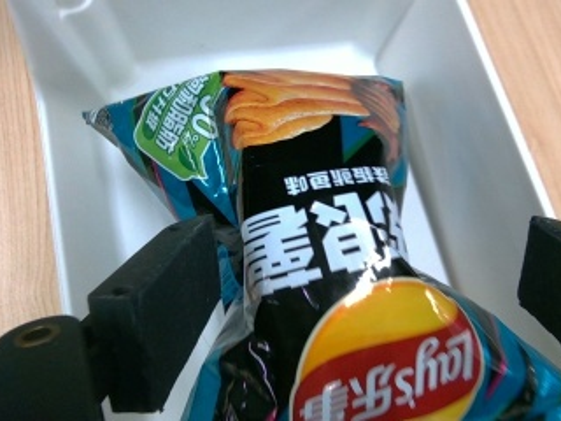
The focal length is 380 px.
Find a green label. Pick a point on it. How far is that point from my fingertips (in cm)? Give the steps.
Where the fingertips would meet: pixel (366, 232), depth ≈ 11.2 cm
Green label: pixel (174, 128), depth ≈ 15.1 cm
Forward = object depth - fingertip depth = 15.1 - 11.2 = 3.9 cm
Right of the fingertips ≈ -7.3 cm
Down from the fingertips ≈ -3.9 cm
Total distance = sqrt(forward^2 + right^2 + down^2) = sqrt(3.9^2 + (-7.3)^2 + (-3.9)^2) = 9.1 cm
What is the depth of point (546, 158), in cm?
27.7
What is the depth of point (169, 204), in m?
0.166
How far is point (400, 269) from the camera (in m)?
0.104
